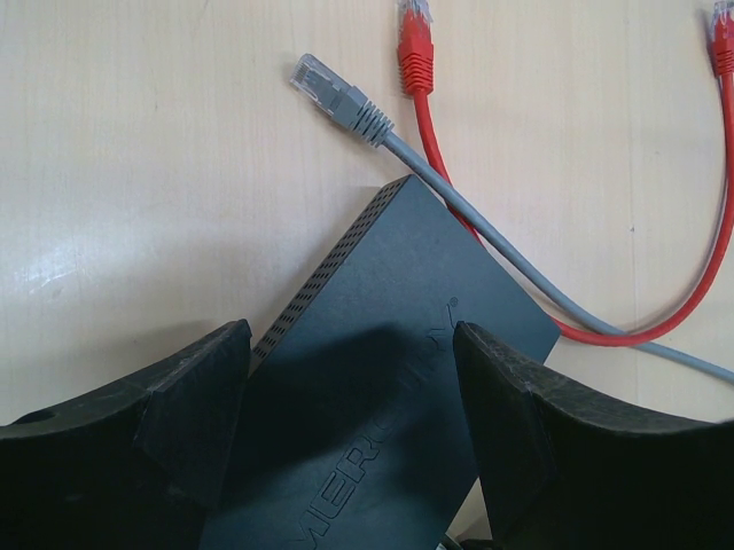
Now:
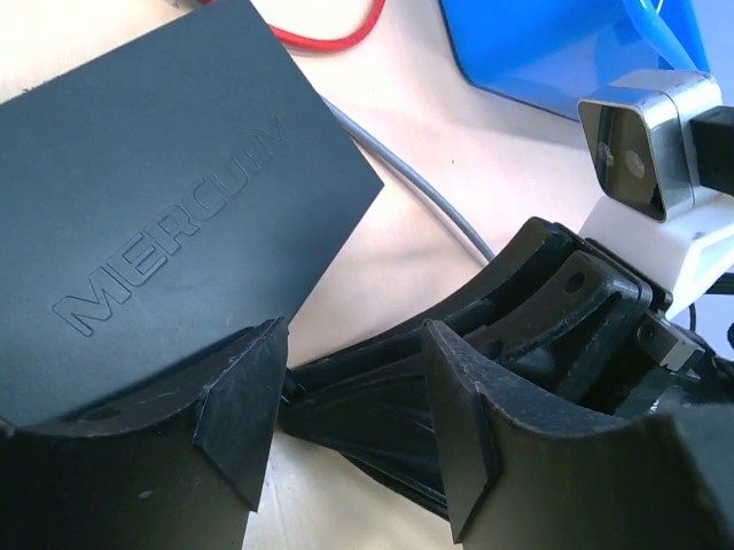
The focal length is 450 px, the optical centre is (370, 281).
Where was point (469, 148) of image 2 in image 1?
out of view
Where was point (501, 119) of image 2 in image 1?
out of view
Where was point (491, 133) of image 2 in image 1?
out of view
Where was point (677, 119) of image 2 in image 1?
out of view
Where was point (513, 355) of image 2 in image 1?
moved
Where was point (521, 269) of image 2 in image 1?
moved
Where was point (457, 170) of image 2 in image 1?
out of view
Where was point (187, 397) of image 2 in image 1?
on the gripper
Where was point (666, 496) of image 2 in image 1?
on the gripper
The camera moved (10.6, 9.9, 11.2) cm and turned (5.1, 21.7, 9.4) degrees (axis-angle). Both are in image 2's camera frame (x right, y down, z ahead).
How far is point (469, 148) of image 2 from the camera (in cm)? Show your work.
In image 1: out of view, so can't triangulate
Estimated depth ≈ 30.7 cm
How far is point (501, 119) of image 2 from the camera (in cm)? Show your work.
In image 1: out of view, so can't triangulate
Estimated depth ≈ 35.1 cm
